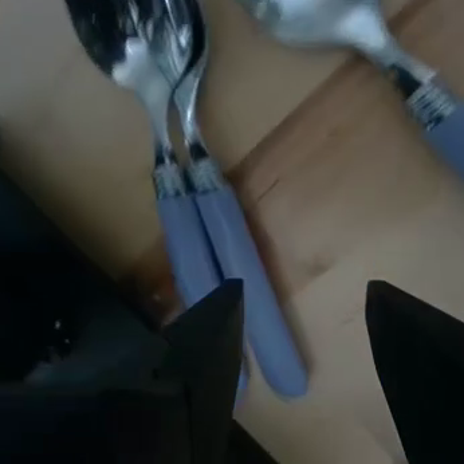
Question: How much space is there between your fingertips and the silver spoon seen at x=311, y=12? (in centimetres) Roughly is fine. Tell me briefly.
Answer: Around 7 cm to the silver spoon seen at x=311, y=12.

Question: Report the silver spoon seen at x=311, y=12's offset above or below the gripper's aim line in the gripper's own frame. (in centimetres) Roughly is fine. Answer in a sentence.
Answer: The gripper's vertical error to the silver spoon seen at x=311, y=12, expressed in its own frame, is 7 cm up.

